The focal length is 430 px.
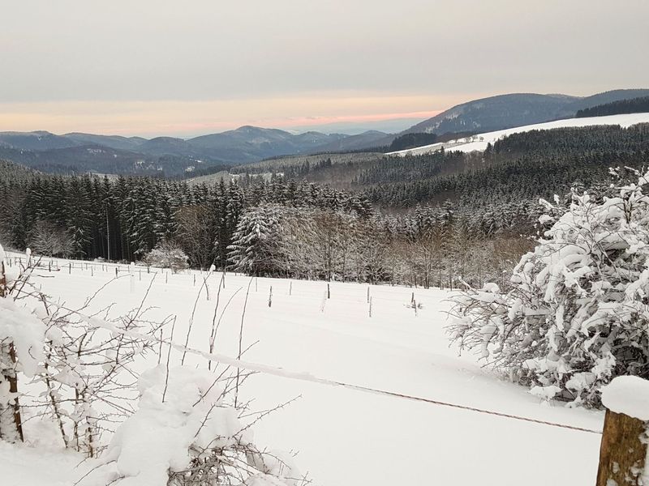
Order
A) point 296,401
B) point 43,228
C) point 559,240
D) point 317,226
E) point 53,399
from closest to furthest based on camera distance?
1. point 53,399
2. point 296,401
3. point 559,240
4. point 317,226
5. point 43,228

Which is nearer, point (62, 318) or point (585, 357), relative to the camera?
point (62, 318)

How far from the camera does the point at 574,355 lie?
5414 millimetres

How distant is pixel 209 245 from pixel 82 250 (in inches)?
693

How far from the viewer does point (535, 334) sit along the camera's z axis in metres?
6.12

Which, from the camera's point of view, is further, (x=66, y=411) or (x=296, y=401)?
(x=296, y=401)

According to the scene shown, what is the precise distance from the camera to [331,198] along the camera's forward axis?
5216 centimetres

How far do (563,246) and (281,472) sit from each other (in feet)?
16.7

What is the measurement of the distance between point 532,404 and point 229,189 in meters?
48.2

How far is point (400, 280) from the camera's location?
48.5m

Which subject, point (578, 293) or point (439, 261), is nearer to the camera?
point (578, 293)

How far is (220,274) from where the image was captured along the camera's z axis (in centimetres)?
3253

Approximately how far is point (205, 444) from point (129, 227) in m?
56.1

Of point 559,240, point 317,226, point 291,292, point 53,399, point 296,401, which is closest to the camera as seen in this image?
point 53,399

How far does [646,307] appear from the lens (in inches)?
189

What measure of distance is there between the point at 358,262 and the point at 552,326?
124 ft

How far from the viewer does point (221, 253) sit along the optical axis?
48656mm

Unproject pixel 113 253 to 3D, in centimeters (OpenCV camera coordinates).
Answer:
(-2827, 136, 5819)

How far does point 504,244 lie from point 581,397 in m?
38.7

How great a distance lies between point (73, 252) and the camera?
52906 mm

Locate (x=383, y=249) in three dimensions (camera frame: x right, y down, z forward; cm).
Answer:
(600, 62, 4422)

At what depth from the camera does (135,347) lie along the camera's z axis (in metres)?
2.79

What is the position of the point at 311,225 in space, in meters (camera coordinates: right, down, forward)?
(-1.26, -1.75, 43.44)
